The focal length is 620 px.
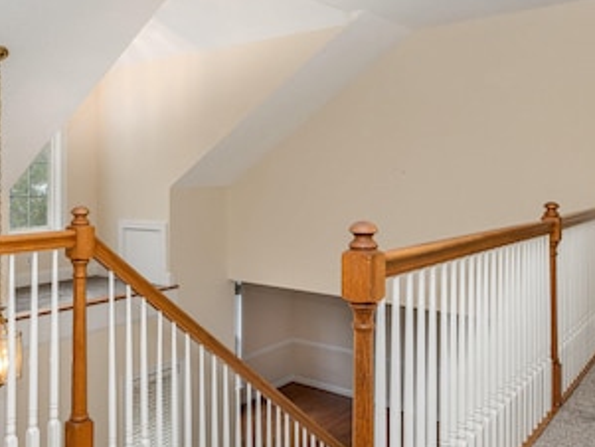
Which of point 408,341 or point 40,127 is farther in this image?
point 40,127

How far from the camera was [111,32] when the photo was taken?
382 cm

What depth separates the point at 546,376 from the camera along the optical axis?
10.8 ft

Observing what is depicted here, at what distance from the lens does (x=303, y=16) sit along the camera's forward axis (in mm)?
4912

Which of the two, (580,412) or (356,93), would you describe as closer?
(580,412)

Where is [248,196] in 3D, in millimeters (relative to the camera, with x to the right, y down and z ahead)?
(-557, -301, 6760)

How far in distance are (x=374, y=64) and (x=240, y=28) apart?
133cm

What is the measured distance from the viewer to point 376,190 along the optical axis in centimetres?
595

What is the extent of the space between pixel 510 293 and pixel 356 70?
345 cm

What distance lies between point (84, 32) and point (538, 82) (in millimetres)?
3504

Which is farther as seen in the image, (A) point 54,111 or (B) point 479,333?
(A) point 54,111

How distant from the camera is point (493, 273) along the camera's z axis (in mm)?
2624

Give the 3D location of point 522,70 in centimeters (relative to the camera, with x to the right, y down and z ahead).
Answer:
(178, -124, 515)

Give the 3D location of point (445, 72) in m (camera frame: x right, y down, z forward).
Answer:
(1.26, -1.32, 5.48)

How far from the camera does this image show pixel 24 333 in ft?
16.3

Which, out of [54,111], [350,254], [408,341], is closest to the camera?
[350,254]

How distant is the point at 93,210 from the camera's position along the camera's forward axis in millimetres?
6616

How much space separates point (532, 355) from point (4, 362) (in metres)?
2.48

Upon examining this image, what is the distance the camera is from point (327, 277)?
6.35m

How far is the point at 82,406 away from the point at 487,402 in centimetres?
159

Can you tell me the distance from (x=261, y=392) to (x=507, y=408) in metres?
1.53

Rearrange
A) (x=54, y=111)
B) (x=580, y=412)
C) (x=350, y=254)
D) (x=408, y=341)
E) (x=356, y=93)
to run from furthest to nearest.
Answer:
(x=356, y=93) > (x=54, y=111) > (x=580, y=412) > (x=408, y=341) > (x=350, y=254)

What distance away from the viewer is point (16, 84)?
3828 mm
